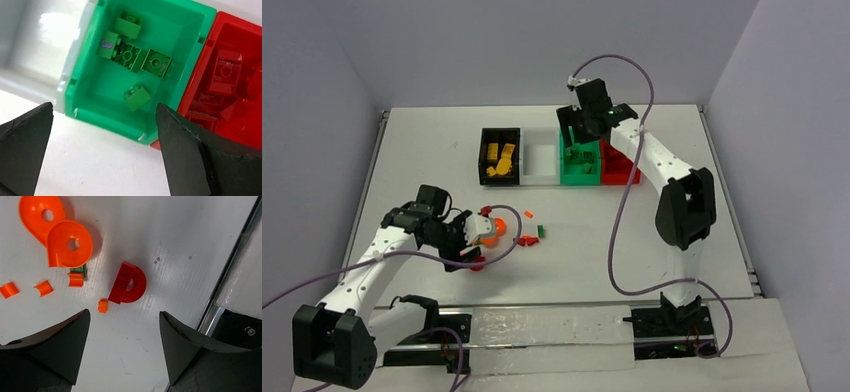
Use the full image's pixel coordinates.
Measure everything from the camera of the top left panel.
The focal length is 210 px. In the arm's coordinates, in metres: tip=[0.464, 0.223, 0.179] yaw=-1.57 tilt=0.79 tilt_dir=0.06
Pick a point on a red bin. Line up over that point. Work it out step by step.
Red bin: pixel (258, 139)
Spot straight below the gripper: (114, 84)
Error right in the picture ≈ 0.173 m
Error up in the picture ≈ -0.058 m
Picture right, in the arm's axes = (cos(yaw), sin(yaw)) = (cos(-1.57), sin(-1.57)) = (0.001, -1.000)
Picture up, in the arm's axes = (-sin(yaw), cos(yaw)) = (1.000, 0.001)
Move = error right * picture right + error up * picture up = 0.173 * (0.001, -1.000) + (-0.058) * (1.000, 0.001) = (-0.058, -0.173) m
Goal = tip + move = (0.464, 0.223) + (-0.058, -0.173) = (0.406, 0.050) m
Length of the move = sqrt((-0.058)^2 + (-0.173)^2) = 0.182 m
Lined up to begin with (within 0.02 m)? 0.182 >= 0.02, so no
